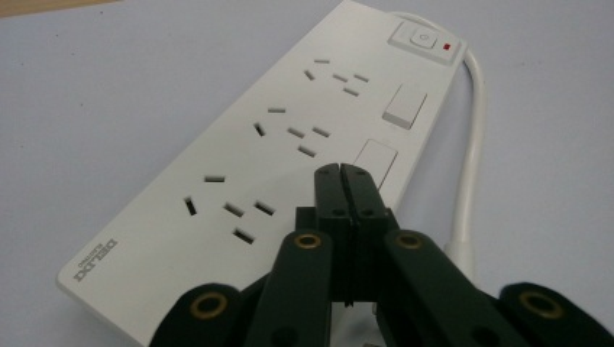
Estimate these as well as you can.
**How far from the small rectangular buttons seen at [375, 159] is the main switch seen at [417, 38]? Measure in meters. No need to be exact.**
0.10 m.

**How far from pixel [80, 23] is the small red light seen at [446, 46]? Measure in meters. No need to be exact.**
0.24 m.

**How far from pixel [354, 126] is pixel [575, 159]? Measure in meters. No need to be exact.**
0.13 m.

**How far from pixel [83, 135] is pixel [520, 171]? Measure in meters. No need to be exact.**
0.23 m.

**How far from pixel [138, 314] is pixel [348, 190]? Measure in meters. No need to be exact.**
0.07 m.

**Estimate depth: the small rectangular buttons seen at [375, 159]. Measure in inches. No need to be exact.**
5 in.

